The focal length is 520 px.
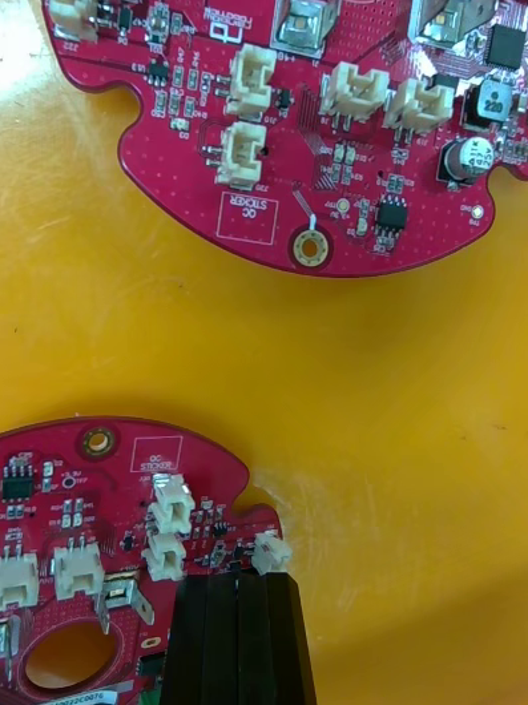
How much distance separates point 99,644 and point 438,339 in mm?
98

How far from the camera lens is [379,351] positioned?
114mm

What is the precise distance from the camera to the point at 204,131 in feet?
0.26

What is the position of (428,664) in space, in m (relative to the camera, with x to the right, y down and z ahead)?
(0.045, 0.086, 0.145)

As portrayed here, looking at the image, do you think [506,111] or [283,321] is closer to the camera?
[506,111]

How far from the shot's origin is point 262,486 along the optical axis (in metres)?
0.12

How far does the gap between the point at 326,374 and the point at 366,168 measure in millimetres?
44

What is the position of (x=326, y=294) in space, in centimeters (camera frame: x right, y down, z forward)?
(1.3, -1.2, 10.7)

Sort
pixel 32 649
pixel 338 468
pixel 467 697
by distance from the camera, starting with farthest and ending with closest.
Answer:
pixel 467 697
pixel 338 468
pixel 32 649

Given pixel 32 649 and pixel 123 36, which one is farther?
pixel 32 649

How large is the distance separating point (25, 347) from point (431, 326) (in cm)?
8.3

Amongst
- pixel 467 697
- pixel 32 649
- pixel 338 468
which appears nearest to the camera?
pixel 32 649

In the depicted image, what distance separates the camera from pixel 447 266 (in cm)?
11.0

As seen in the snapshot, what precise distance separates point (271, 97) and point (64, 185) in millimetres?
39

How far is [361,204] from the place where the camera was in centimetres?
8.8

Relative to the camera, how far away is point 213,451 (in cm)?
10.4

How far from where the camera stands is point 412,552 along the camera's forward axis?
5.22 inches

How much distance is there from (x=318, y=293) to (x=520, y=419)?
0.06 metres

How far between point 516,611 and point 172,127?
14.9 cm

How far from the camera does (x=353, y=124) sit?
3.35 inches

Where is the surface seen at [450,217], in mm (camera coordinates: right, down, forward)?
(32, -24, 92)

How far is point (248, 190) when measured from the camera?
0.08 metres

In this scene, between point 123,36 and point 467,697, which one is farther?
point 467,697
